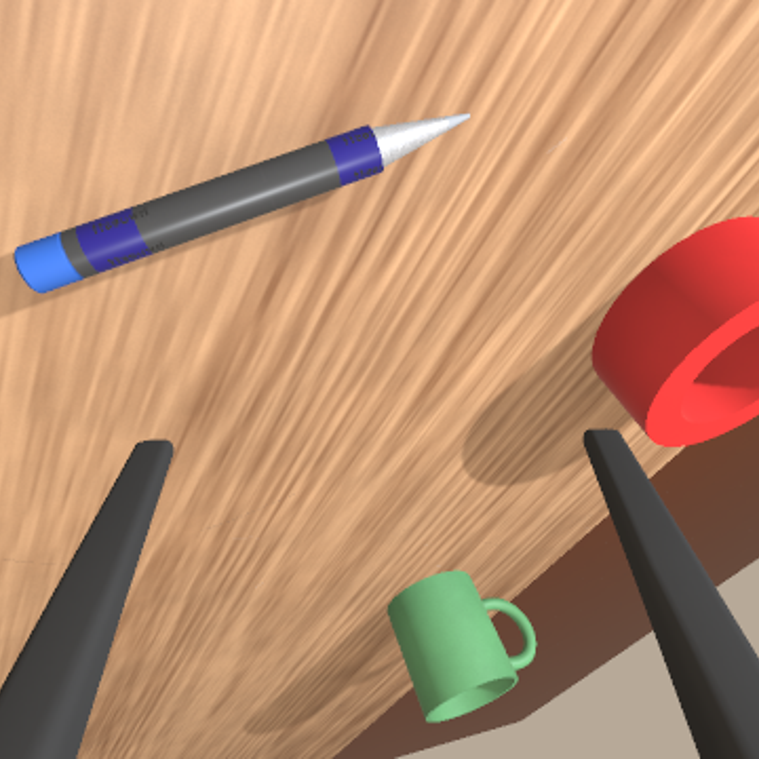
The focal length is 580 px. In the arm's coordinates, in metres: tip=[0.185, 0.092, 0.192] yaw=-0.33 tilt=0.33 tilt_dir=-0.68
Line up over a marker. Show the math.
Marker: pixel (220, 203)
Going straight down, the gripper lands at: (278, 209)
Offset right in the picture ≈ -0.017 m
Offset up in the picture ≈ 0.006 m
Picture right, in the arm's axes = (cos(yaw), sin(yaw)) = (cos(-0.33), sin(-0.33)) = (0.946, -0.324)
Picture up, in the arm's axes = (-sin(yaw), cos(yaw)) = (0.324, 0.946)
Move = offset right × picture right + offset up × picture up = -0.017 × (0.946, -0.324) + 0.006 × (0.324, 0.946) = (-0.014, 0.011) m
Goal = tip + move = (0.185, 0.092) + (-0.014, 0.011) = (0.171, 0.103) m
Length of the move = √((-0.014)² + 0.011²) = 0.018 m
Lined up before the move (within 0.02 m)? 0.018 < 0.02, so yes
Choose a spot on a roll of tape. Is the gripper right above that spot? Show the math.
Roll of tape: pixel (711, 313)
Going straight down, the gripper lands at: (278, 209)
Offset right in the picture ≈ 0.175 m
Offset up in the picture ≈ -0.071 m
Picture right, in the arm's axes = (cos(yaw), sin(yaw)) = (cos(-0.33), sin(-0.33)) = (0.946, -0.324)
Picture up, in the arm's axes = (-sin(yaw), cos(yaw)) = (0.324, 0.946)
Move = offset right × picture right + offset up × picture up = 0.175 × (0.946, -0.324) + (-0.071) × (0.324, 0.946) = (0.143, -0.124) m
Goal = tip + move = (0.185, 0.092) + (0.143, -0.124) = (0.328, -0.032) m
Length of the move = √(0.143² + (-0.124)²) = 0.189 m
Lined up (within 0.02 m)? 0.189 ≥ 0.02, so no
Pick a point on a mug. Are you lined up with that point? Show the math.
Mug: pixel (456, 644)
Going straight down, the gripper lands at: (278, 209)
Offset right in the picture ≈ 0.073 m
Offset up in the picture ≈ -0.345 m
Picture right, in the arm's axes = (cos(yaw), sin(yaw)) = (cos(-0.33), sin(-0.33)) = (0.946, -0.324)
Picture up, in the arm's axes = (-sin(yaw), cos(yaw)) = (0.324, 0.946)
Move = offset right × picture right + offset up × picture up = 0.073 × (0.946, -0.324) + (-0.345) × (0.324, 0.946) = (-0.043, -0.350) m
Goal = tip + move = (0.185, 0.092) + (-0.043, -0.350) = (0.142, -0.258) m
Length of the move = √((-0.043)² + (-0.350)²) = 0.353 m
Lined up (within 0.02 m)? 0.353 ≥ 0.02, so no
